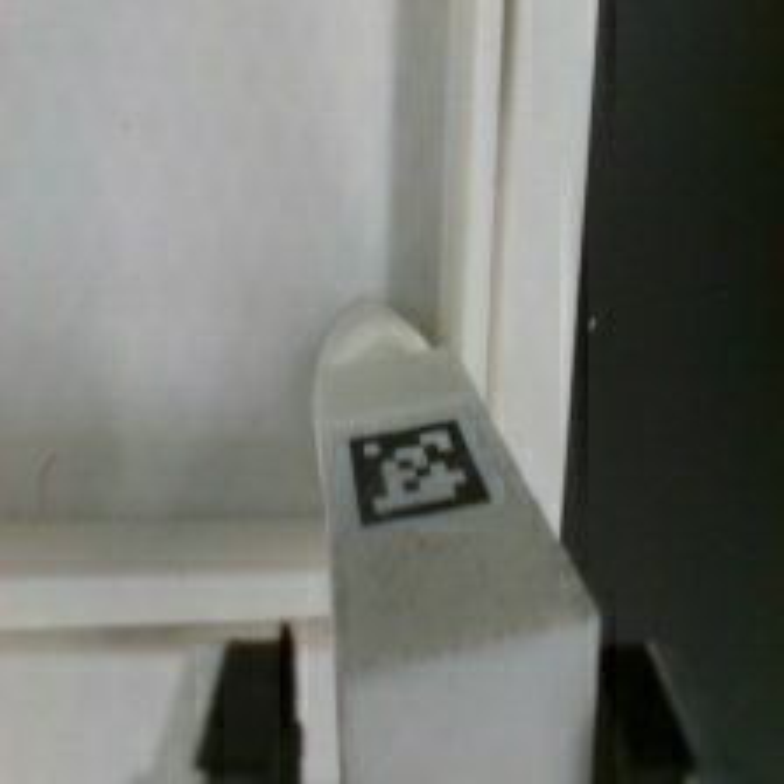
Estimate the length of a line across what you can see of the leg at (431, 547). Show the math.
Real size: about 3.1 cm
Opposite edges: (331, 555), (554, 538)
Size in the image = sqrt((554 - 331)^2 + (555 - 538)^2) = 224 px
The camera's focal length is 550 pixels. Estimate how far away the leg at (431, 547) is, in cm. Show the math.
Distance = focal length * real size / size in the image = 550 * 3.1 / 224 = 7.6 cm
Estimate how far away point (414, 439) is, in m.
0.095
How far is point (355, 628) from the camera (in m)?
0.067
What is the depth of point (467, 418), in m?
0.099
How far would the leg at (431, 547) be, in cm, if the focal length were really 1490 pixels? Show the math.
Distance = focal length * real size / size in the image = 1490 * 3.1 / 224 = 20.6 cm
